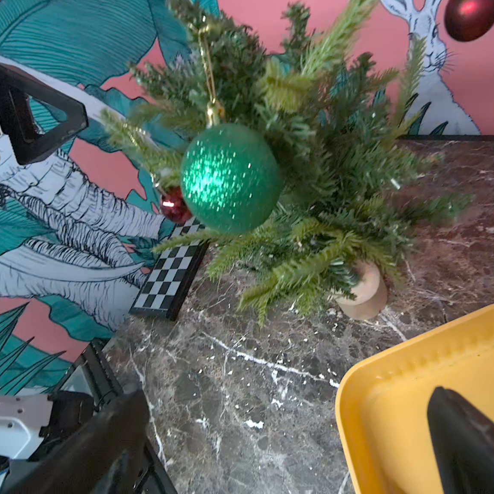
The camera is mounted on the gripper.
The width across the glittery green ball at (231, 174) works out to 52 millimeters.
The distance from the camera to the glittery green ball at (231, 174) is 146 millimeters.
